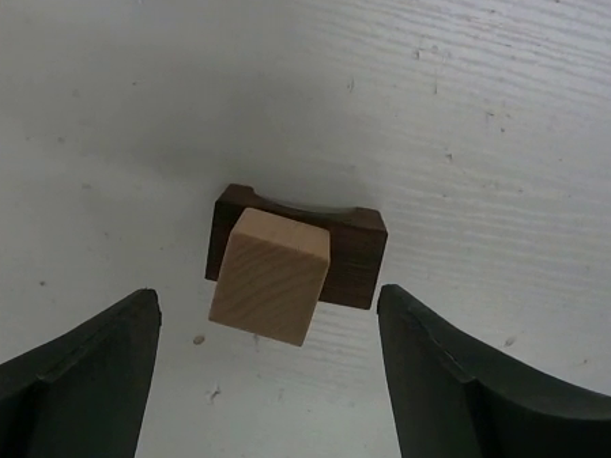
What's farther from the viewpoint: the pale tan cube at pixel x=271, y=275 or the dark brown notched block at pixel x=358, y=254? Tell me briefly.
Farther: the dark brown notched block
Is it the case that pixel x=542, y=36 is closer to the camera than pixel x=433, y=290? (yes/no)
Yes
I'm trying to tell which is farther from the camera, pixel x=474, y=417 or pixel x=180, y=321. Tell me briefly.
Pixel x=180, y=321 is further.
Which sits in front relative to the camera, pixel x=329, y=82 or pixel x=312, y=354? Tell me briefly.
Pixel x=329, y=82 is closest.
Any idea how far the dark brown notched block at pixel x=358, y=254 is from the pale tan cube at pixel x=271, y=275? Tell me briefly.
I get 1.6 inches.
Please tell me the depth of pixel x=114, y=34 as seen from the camera. Tell me briefly.
Around 7.6 inches.
